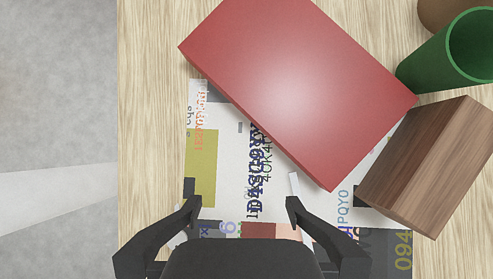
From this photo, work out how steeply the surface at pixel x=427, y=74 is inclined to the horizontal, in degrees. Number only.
82
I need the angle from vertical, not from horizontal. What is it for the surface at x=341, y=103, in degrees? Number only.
90
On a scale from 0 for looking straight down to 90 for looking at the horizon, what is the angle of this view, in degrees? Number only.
3
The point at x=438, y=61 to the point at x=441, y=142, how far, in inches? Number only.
3
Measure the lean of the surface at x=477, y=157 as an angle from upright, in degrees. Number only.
90
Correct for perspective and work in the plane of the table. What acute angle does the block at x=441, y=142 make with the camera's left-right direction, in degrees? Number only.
55
